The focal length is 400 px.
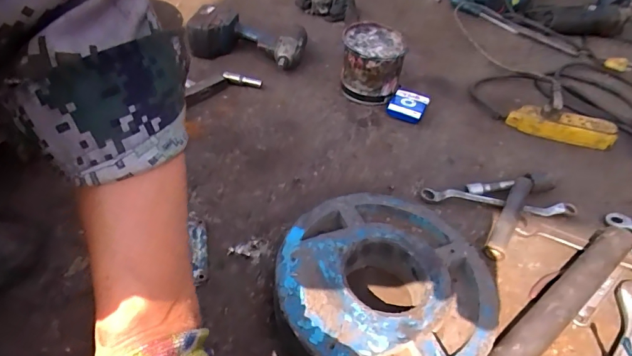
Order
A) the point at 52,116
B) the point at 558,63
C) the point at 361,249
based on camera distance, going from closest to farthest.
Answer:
1. the point at 52,116
2. the point at 361,249
3. the point at 558,63

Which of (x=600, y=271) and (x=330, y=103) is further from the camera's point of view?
(x=330, y=103)

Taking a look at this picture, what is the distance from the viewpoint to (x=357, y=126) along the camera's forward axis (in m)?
0.741

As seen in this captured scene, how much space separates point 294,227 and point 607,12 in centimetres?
100.0

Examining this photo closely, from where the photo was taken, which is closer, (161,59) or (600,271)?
(161,59)

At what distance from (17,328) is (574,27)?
4.138 ft

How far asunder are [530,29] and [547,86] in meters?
0.272

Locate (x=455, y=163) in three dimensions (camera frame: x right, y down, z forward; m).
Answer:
(0.238, -0.024, 0.690)

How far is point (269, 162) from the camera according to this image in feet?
2.180

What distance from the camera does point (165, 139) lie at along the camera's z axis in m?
0.260

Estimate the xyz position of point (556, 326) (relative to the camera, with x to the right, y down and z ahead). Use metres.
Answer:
(0.268, 0.166, 0.449)

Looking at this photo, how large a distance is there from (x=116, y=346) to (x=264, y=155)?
1.555 ft

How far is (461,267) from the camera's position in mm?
479

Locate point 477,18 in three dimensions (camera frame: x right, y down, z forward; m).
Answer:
(0.438, -0.433, 1.096)

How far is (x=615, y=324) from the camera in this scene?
49.9cm

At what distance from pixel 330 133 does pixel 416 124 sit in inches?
6.44

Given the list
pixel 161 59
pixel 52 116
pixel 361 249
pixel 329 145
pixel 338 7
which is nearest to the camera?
pixel 52 116

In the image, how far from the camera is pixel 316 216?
1.665ft

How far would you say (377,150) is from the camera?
69.5 cm

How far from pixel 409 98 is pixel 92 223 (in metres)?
0.640

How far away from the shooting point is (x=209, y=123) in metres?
0.716

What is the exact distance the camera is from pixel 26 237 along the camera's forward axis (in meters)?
0.497

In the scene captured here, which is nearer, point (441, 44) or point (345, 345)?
point (345, 345)
